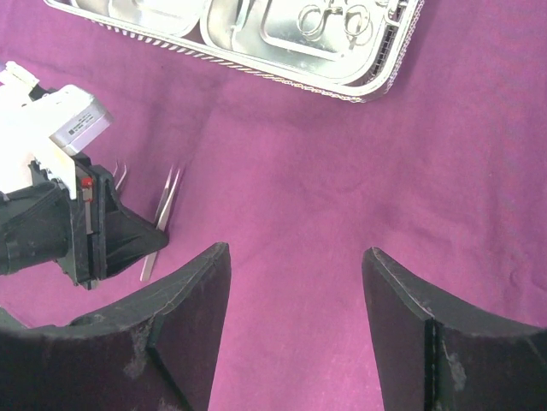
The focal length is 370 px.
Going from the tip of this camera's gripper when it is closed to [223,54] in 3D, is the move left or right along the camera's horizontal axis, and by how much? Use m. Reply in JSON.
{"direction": "left", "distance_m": 0.049}

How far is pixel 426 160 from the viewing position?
0.308 meters

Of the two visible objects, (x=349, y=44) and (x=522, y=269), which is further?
(x=349, y=44)

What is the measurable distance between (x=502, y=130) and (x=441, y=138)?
0.047m

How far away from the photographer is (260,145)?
14.33 inches

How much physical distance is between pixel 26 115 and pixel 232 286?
221 millimetres

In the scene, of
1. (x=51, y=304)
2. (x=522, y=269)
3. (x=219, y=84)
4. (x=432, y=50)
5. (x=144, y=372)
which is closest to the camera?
(x=144, y=372)

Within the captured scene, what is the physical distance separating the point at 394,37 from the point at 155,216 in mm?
289

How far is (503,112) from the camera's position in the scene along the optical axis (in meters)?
0.287

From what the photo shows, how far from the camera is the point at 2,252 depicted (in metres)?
0.265

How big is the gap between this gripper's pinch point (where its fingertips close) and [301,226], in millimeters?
201

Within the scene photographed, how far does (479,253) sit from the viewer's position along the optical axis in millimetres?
293

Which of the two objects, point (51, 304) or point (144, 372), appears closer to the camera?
point (144, 372)

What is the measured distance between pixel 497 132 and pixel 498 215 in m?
0.068

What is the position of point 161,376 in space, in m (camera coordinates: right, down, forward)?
(-0.023, 0.036, 0.079)

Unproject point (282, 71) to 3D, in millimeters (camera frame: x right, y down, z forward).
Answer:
(8, -105, 291)

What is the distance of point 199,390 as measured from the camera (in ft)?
0.350

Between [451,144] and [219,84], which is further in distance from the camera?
[219,84]

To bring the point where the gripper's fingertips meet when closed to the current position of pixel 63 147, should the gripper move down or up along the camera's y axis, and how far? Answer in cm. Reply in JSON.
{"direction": "up", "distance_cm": 6.0}

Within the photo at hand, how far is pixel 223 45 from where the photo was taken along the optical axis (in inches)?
13.65

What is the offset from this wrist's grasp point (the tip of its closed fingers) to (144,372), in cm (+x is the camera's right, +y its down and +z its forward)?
(-3.3, 1.1, -7.8)

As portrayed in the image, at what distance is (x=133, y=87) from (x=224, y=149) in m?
0.132

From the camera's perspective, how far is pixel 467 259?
29.6cm

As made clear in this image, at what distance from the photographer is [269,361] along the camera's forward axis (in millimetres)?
360

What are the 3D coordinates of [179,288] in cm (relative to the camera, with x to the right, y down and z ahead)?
(-2.4, 2.2, 9.9)

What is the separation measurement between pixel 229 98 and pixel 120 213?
15.1cm

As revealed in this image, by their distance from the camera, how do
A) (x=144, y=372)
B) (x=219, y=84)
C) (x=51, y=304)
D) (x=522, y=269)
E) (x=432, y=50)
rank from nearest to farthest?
(x=144, y=372), (x=522, y=269), (x=432, y=50), (x=219, y=84), (x=51, y=304)
